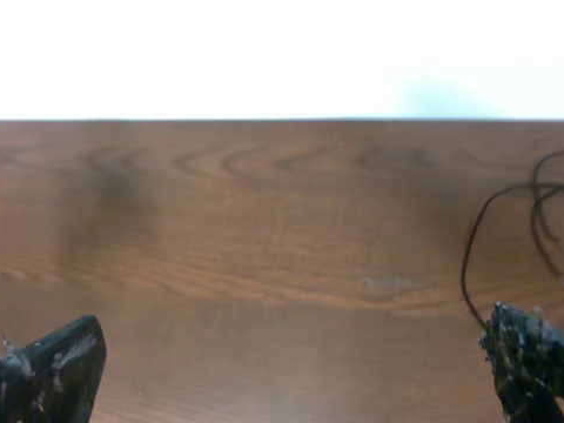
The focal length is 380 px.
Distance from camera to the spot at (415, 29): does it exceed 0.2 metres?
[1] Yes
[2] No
[1]
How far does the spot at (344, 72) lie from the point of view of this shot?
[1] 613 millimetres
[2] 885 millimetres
[1]
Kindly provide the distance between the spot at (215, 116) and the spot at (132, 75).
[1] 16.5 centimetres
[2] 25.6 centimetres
[1]
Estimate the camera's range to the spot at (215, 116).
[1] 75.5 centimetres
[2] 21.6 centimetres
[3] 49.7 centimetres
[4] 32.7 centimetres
[1]
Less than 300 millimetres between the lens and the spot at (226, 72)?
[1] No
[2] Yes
[1]
